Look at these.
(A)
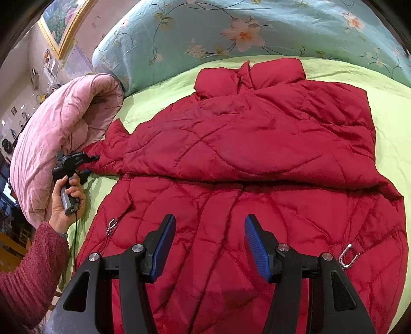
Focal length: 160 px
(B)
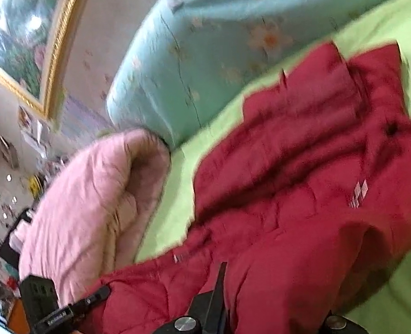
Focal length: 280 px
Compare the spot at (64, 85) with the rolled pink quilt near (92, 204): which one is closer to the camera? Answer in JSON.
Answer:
{"result": "rolled pink quilt near (92, 204)"}
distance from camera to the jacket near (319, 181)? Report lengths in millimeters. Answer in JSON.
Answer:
{"result_mm": 317}
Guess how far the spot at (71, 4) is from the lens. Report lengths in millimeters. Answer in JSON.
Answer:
{"result_mm": 905}
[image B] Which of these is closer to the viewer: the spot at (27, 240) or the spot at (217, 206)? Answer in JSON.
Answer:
{"result": "spot at (217, 206)"}
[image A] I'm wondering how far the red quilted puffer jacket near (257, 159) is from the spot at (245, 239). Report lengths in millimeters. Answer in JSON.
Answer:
{"result_mm": 81}
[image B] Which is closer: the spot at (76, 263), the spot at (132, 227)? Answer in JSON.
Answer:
{"result": "spot at (76, 263)"}
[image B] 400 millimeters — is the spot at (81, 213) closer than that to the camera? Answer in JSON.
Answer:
{"result": false}
